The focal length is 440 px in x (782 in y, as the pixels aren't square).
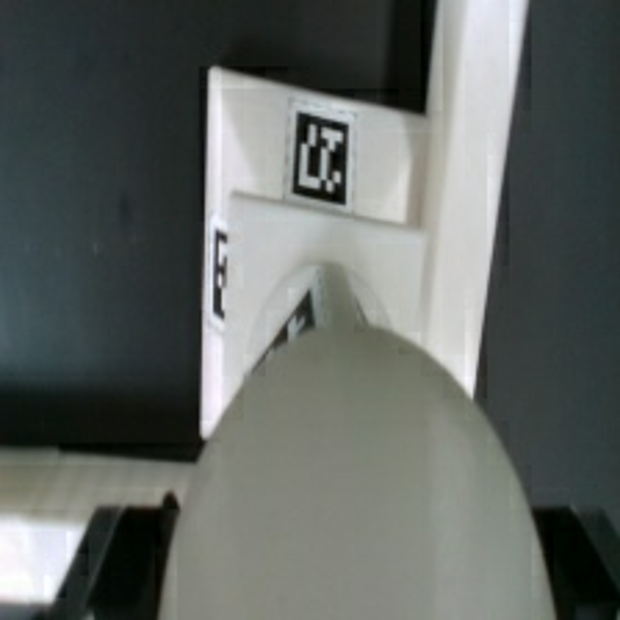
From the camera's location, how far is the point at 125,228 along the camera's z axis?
0.178m

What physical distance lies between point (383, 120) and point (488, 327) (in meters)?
0.075

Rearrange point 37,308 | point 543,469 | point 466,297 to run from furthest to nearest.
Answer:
1. point 543,469
2. point 37,308
3. point 466,297

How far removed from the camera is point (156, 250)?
180mm

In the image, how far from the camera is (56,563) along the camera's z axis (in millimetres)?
167

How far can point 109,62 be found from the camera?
0.167 metres

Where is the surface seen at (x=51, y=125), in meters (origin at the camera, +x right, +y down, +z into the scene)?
(-0.102, -0.039, 0.170)

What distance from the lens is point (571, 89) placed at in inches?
7.13

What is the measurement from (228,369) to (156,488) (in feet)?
0.245

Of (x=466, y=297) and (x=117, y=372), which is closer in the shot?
(x=466, y=297)

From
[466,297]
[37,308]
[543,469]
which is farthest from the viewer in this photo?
[543,469]

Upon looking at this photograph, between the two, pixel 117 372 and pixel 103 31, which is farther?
pixel 117 372

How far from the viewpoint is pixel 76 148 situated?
0.171 metres

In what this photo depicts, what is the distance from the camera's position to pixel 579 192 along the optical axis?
0.189m

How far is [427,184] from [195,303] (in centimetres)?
9.9

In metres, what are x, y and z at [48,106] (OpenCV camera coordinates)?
(-0.102, -0.043, 0.168)

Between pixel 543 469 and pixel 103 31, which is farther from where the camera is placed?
pixel 543 469

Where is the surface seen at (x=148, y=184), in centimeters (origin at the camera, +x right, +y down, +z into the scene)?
(-6.7, -2.7, 17.6)

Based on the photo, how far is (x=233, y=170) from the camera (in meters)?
0.161

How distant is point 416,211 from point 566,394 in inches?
3.71

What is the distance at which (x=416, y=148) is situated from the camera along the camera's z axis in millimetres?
171

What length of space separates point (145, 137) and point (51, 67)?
0.119 feet
